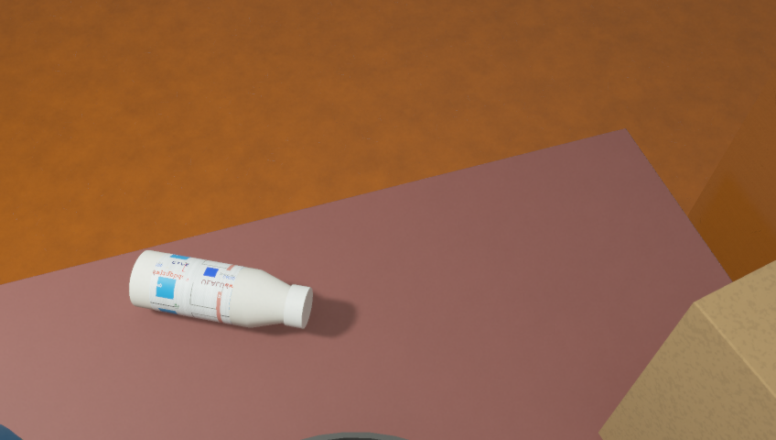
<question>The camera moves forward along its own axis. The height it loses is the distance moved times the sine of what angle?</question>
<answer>54°</answer>
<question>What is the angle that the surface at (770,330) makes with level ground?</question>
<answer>0°</answer>
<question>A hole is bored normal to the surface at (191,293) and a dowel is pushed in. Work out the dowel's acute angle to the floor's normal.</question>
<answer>39°</answer>
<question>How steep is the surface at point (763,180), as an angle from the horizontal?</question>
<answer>90°</answer>
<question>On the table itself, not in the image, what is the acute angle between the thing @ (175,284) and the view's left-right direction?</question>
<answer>11°</answer>
